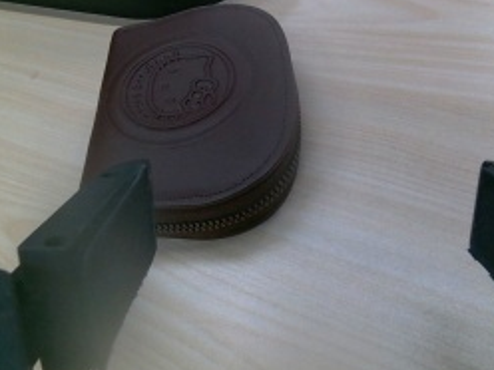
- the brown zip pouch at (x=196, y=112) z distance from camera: 6.7 inches
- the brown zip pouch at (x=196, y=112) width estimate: 3.3 inches
